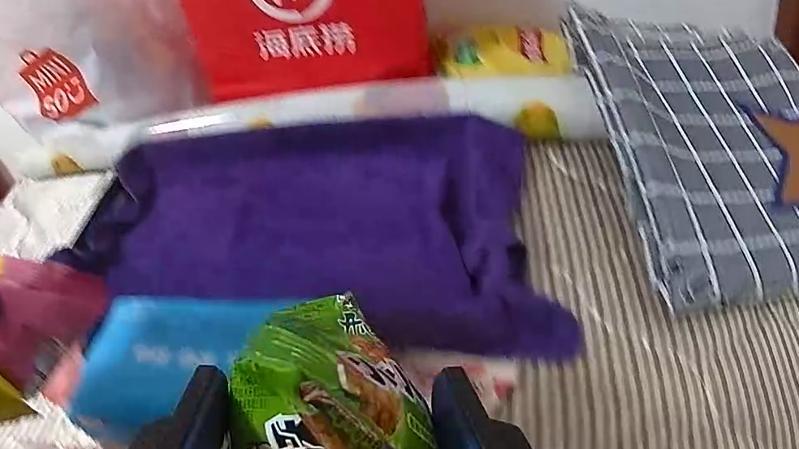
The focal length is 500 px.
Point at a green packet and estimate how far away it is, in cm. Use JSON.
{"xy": [326, 415], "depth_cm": 9.4}
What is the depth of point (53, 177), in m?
0.542
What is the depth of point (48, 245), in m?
0.453
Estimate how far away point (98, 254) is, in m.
0.391
